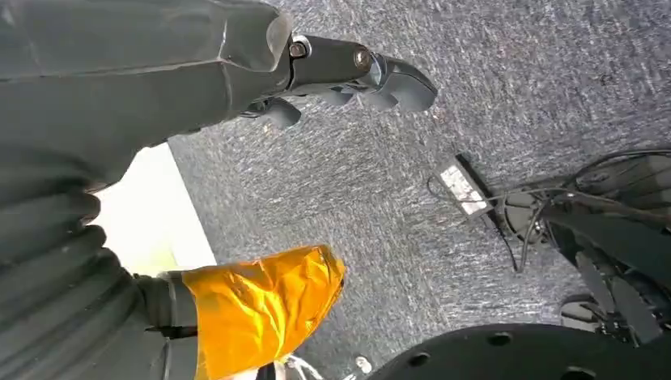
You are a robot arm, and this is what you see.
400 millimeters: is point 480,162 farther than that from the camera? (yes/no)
yes
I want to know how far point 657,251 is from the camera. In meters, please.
0.242 meters
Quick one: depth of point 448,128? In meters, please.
0.584 meters
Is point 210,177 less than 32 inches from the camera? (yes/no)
no
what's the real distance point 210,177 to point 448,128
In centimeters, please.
77.5 centimeters
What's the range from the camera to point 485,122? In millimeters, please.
543 millimeters
